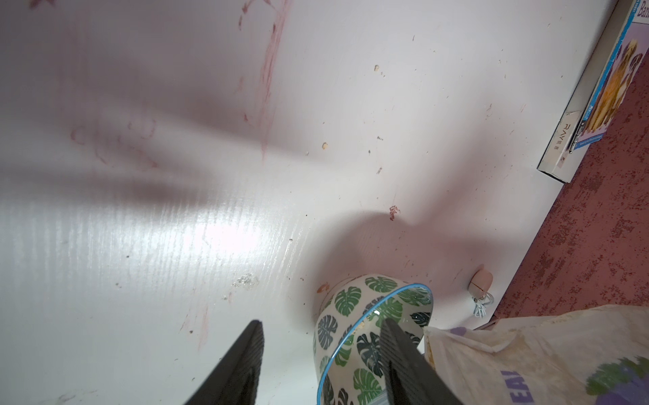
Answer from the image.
The left/right displacement of the computer mouse at (x=481, y=280) relative to the tool tip is 278 mm to the right.
To be level with the computer mouse at (x=481, y=280), the gripper must still advance 232 mm.
